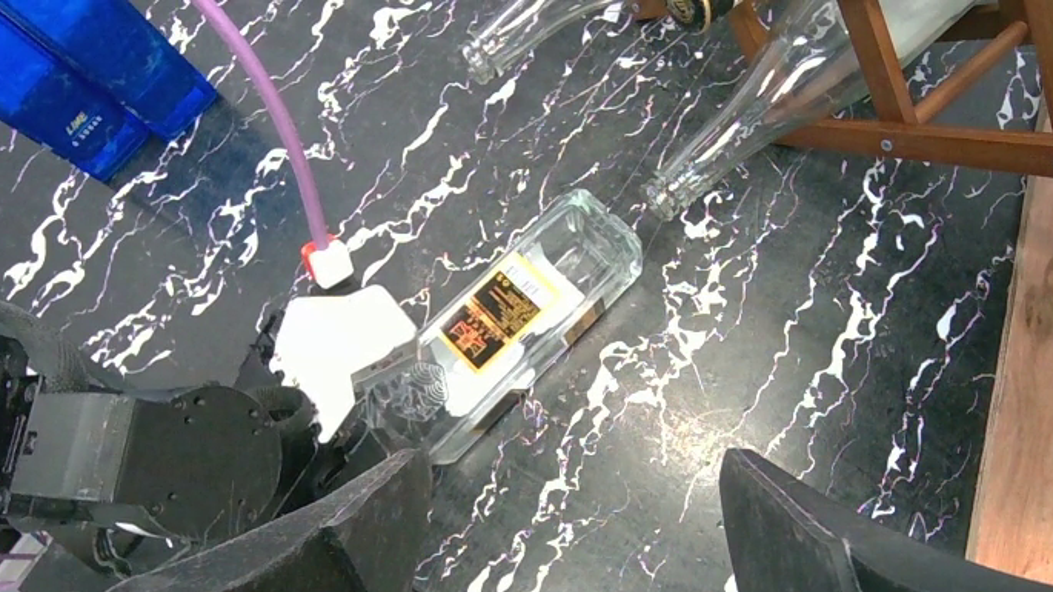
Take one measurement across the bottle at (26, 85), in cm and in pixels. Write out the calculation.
Real size ≈ 5.8 cm
Opposite edges: (2, 121), (48, 54)
Size in the image = √((48 - 2)² + (121 - 54)²) = 81 px
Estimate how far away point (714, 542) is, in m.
0.435
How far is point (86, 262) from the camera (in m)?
0.530
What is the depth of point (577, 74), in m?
0.524
